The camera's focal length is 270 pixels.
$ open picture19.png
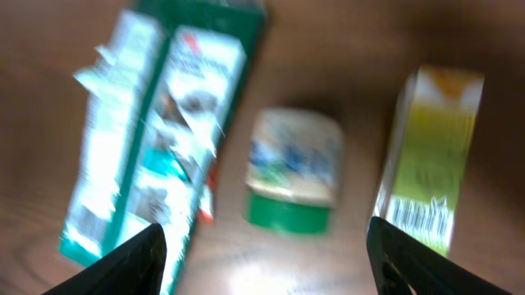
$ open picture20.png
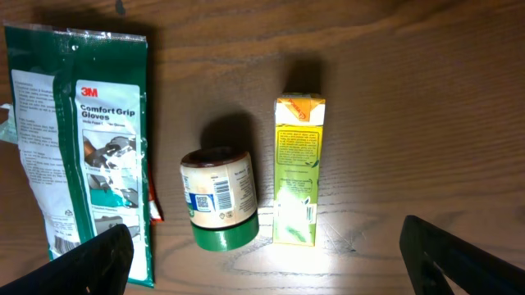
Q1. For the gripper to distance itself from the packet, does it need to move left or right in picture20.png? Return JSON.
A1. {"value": "right"}

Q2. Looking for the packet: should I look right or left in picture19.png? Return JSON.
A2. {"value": "left"}

